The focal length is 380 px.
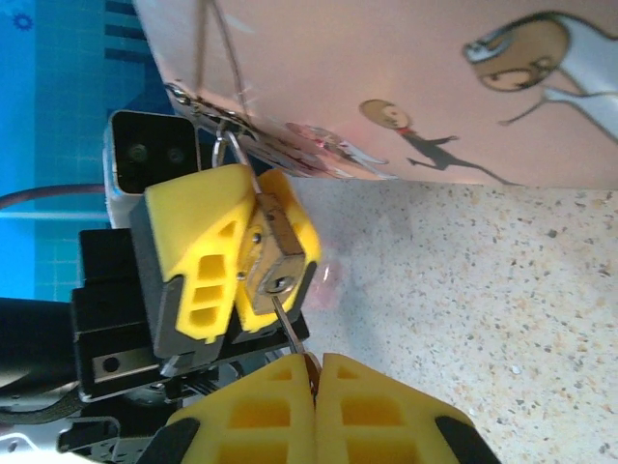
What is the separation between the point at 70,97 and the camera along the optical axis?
657 millimetres

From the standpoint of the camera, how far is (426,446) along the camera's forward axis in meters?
0.06

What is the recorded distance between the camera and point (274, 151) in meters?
0.16

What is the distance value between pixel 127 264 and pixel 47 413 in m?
0.12

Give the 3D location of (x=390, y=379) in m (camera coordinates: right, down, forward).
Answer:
(0.016, 0.029, 0.076)

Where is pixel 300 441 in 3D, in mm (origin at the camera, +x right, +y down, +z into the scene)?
(-1, 31, 57)

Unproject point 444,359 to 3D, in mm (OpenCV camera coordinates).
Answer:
(77, 70, 214)

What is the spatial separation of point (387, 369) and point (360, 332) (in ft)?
0.17

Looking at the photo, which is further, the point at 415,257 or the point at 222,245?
the point at 415,257

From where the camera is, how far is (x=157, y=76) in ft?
2.29

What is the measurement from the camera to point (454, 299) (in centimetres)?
20.8

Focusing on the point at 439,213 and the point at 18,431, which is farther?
the point at 18,431

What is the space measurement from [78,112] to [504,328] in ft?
2.44

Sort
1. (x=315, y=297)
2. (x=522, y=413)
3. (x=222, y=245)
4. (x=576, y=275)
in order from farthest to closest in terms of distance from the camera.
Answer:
(x=315, y=297)
(x=522, y=413)
(x=576, y=275)
(x=222, y=245)

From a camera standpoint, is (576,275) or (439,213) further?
(439,213)

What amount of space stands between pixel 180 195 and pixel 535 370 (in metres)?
0.16

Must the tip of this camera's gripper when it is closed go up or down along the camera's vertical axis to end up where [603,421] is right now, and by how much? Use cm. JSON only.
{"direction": "down", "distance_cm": 3.0}

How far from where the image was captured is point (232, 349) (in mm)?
162

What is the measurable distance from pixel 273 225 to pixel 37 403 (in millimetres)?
185

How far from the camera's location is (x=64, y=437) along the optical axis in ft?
0.80

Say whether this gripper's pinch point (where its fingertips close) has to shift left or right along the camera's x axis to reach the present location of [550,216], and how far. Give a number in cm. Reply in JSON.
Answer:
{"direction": "right", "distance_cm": 9.5}

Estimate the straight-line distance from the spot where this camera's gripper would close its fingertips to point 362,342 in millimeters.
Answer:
238

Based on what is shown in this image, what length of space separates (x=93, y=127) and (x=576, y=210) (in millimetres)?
741

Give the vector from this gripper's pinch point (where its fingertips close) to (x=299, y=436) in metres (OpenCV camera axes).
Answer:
(-0.003, -0.004, -0.035)

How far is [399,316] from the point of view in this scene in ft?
0.86

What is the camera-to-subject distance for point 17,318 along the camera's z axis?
0.642 feet

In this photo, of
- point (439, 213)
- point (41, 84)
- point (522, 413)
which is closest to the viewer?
point (522, 413)
